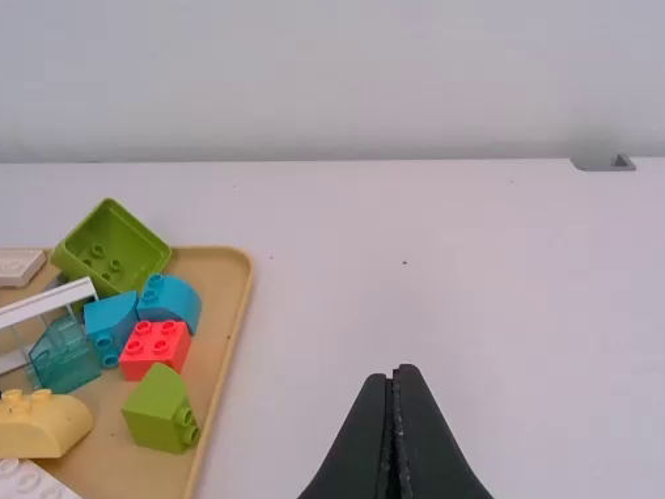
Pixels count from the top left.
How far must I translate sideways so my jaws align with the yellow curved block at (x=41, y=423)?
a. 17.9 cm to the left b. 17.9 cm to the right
a
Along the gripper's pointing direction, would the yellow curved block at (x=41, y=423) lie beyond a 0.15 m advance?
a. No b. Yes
a
